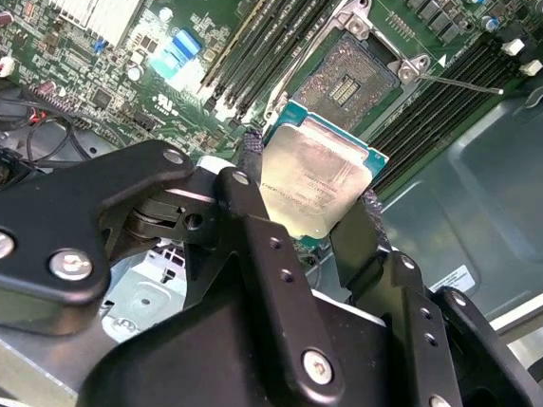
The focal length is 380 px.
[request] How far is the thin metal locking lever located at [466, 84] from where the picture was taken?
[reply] The thin metal locking lever located at [466, 84] appears at a camera distance of 25.3 cm.
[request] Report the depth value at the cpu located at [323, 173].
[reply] The range from the camera to the cpu located at [323, 173] is 14.3 cm.
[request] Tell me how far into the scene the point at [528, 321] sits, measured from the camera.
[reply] The point at [528, 321] sits 16.7 cm from the camera.
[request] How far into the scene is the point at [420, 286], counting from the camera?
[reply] The depth of the point at [420, 286] is 11.1 cm.
